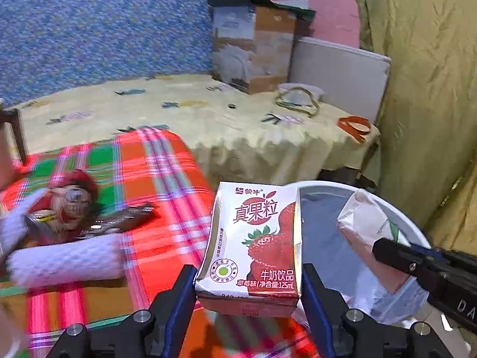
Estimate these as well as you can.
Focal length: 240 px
Grasp planning: width of the strawberry milk carton seen at 251,270 (inches)? Reply in plain English. From the image, the width of the strawberry milk carton seen at 251,270 is estimated at 1.9 inches.
Say the depth of the strawberry milk carton seen at 251,270. Use inches. Reply in plain English. From the lens, the strawberry milk carton seen at 251,270 is about 4.4 inches away.
